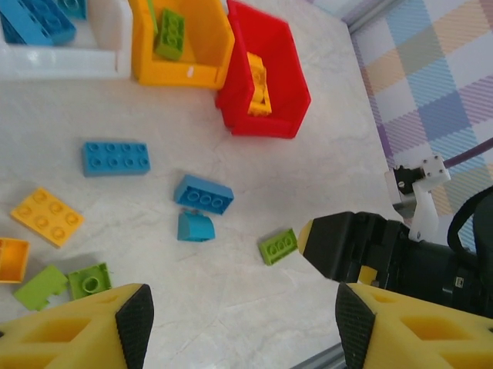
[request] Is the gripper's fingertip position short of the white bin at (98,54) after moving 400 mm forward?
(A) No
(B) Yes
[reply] (A)
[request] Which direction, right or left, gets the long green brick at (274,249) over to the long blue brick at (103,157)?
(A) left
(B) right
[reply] (A)
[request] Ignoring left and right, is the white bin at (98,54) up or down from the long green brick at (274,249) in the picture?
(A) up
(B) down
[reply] (A)
